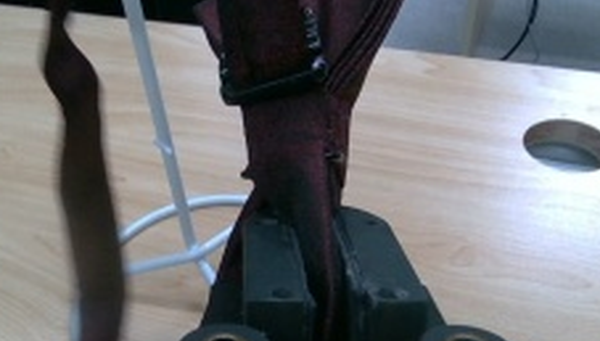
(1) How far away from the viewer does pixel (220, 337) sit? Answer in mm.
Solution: Close to 70 mm.
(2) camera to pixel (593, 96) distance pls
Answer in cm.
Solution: It's roughly 38.0 cm from the lens.
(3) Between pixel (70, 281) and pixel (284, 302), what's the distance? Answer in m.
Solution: Straight line: 0.247 m.
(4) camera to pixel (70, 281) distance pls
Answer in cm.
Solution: 28.9 cm, roughly.
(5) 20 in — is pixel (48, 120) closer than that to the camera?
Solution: yes
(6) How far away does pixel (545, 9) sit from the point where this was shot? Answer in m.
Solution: Estimated at 1.785 m.
